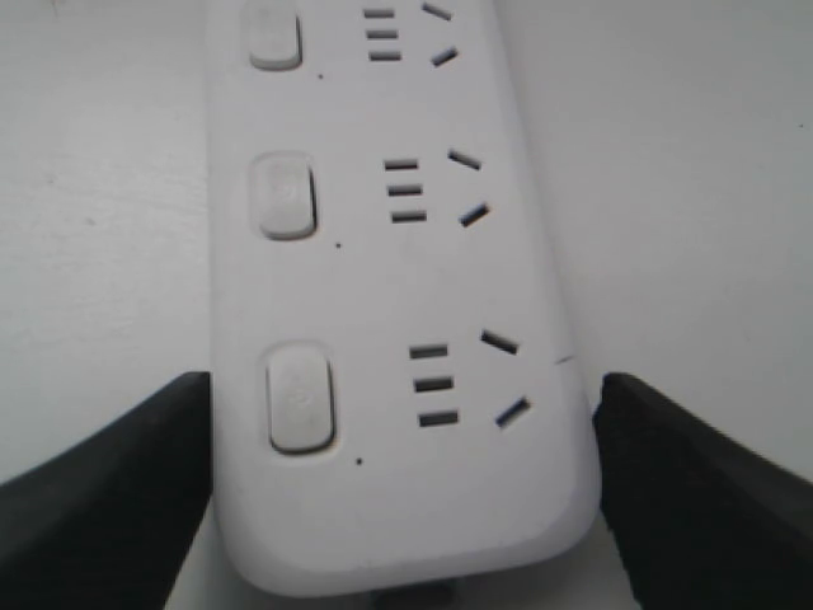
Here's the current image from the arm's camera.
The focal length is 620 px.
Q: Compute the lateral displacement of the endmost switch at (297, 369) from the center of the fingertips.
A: 2.1 cm left, roughly.
